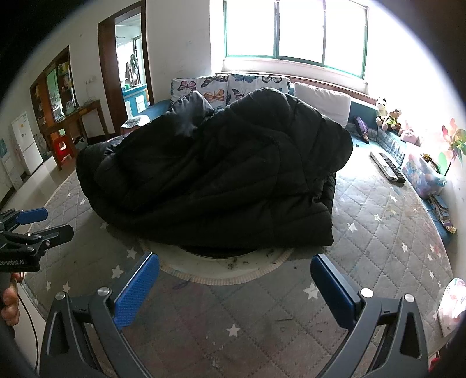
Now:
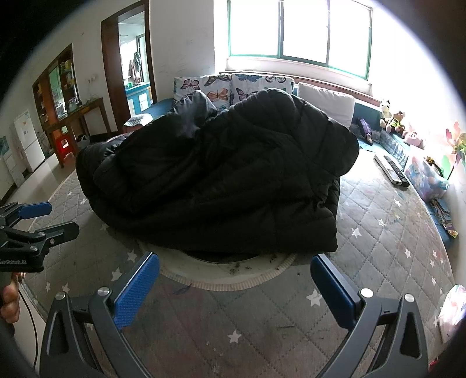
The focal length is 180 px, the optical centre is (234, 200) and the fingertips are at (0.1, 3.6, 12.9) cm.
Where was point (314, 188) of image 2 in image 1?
[309, 184]
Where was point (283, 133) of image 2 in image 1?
[279, 130]
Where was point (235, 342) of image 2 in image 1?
[234, 335]
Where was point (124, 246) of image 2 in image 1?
[124, 245]
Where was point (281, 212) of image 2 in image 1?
[278, 208]
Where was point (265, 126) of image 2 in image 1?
[261, 124]
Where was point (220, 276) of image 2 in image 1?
[218, 271]
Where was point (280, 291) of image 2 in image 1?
[277, 284]
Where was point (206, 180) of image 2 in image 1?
[206, 177]
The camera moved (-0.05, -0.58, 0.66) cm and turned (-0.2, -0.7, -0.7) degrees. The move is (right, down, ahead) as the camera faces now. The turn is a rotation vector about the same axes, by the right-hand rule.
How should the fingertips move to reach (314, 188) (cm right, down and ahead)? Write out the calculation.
Same point in image 1: (309, 184)
Lens distortion: small
Corrected for the turn = (309, 184) rotated by (0.2, 0.7, 0.7) degrees = (312, 184)
Parallax in y = 184 - 188 = -4 px, too small to triangulate
Depth by eye: about 22.3 cm
Right of the camera: about 10.6 cm
Down from the camera: about -1.6 cm
Offset = (right, down, depth) - fingertips = (10.6, -1.6, 22.3) - (0.1, 3.6, 12.9) = (10.5, -5.2, 9.4) cm
Between the fingers? no
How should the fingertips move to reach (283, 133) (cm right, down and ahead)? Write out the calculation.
Same point in image 1: (279, 130)
Lens distortion: small
Corrected for the turn = (279, 130) rotated by (0.2, 0.7, 0.7) degrees = (282, 130)
Parallax in y = 130 - 133 = -3 px, too small to triangulate
Depth by eye: about 21.5 cm
Right of the camera: about 6.4 cm
Down from the camera: about -8.8 cm
Offset = (right, down, depth) - fingertips = (6.4, -8.8, 21.5) - (0.1, 3.6, 12.9) = (6.3, -12.4, 8.6) cm
Between the fingers? no
